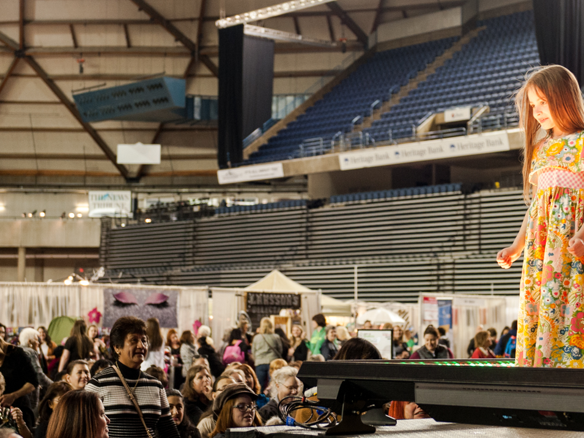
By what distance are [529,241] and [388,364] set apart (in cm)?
103

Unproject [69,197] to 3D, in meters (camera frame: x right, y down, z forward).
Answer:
(-8.56, -0.81, 32.06)

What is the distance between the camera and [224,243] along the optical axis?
26.2 m

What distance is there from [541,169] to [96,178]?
30.3 m

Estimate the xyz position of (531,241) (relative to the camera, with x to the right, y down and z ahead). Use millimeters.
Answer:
(817, 76, 2864)

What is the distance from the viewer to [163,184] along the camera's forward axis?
3192 cm

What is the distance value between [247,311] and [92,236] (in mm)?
18248

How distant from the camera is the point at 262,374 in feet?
30.8

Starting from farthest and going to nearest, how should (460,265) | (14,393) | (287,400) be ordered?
(460,265) → (14,393) → (287,400)

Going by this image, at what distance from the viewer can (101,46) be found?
28182mm

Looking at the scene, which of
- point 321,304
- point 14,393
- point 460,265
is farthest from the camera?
point 460,265

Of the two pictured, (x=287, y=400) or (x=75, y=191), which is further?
(x=75, y=191)

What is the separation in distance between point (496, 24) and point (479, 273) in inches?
339

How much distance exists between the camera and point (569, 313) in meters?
2.66

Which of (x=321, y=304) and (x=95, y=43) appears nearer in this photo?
(x=321, y=304)

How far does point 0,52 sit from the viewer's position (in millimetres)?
27982

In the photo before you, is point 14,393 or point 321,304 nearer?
point 14,393

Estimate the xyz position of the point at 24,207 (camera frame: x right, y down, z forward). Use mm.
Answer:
(-10324, -436, 32119)

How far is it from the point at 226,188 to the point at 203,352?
23.2 metres

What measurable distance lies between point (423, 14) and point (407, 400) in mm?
26660

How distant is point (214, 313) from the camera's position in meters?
13.9

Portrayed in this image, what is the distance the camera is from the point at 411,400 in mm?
1966

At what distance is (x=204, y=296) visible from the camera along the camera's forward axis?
1363 centimetres
